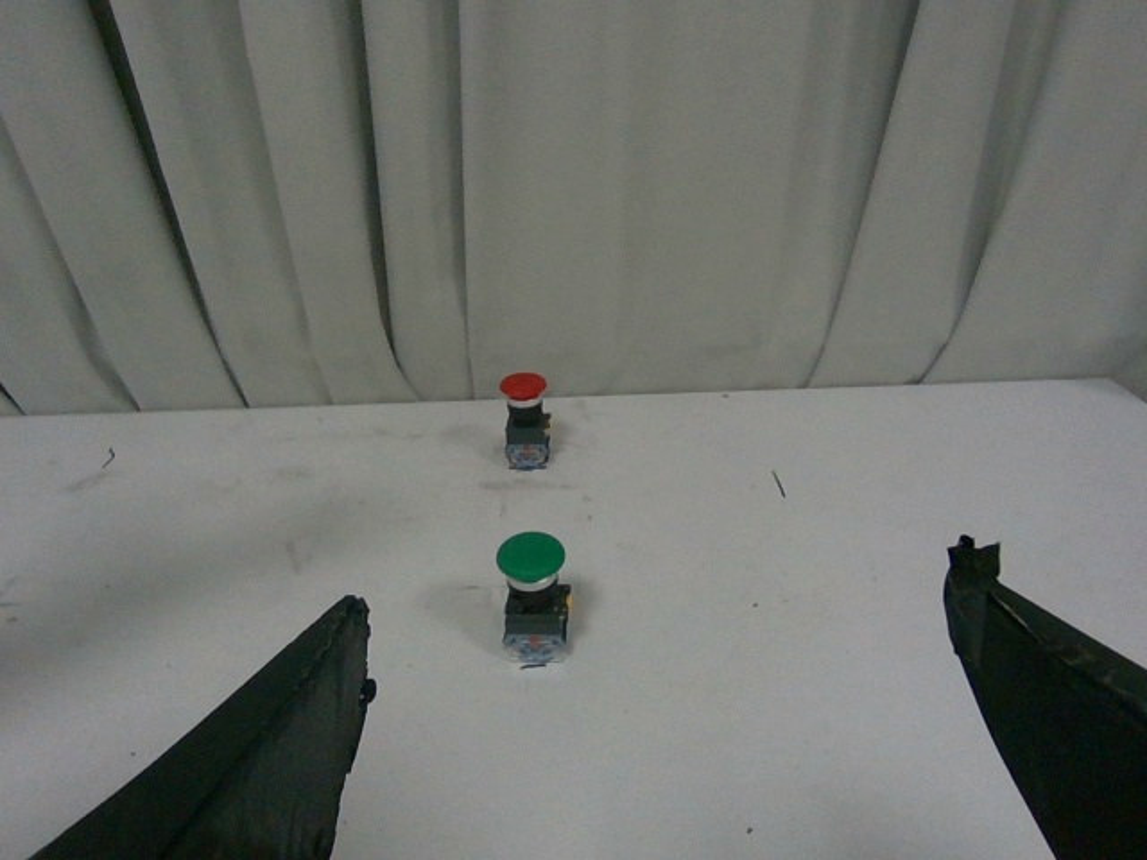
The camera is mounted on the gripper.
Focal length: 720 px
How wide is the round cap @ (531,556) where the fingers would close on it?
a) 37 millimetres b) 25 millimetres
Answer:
a) 37 millimetres
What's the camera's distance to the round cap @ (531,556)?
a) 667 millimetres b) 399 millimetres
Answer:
b) 399 millimetres
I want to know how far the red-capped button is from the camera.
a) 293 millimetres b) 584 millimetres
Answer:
b) 584 millimetres
